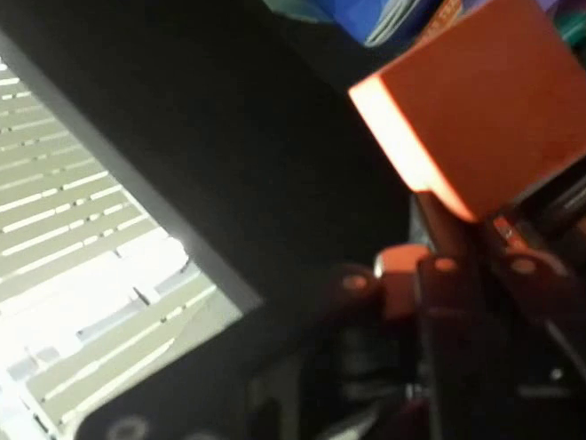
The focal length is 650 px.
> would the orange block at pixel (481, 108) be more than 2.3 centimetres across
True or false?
true
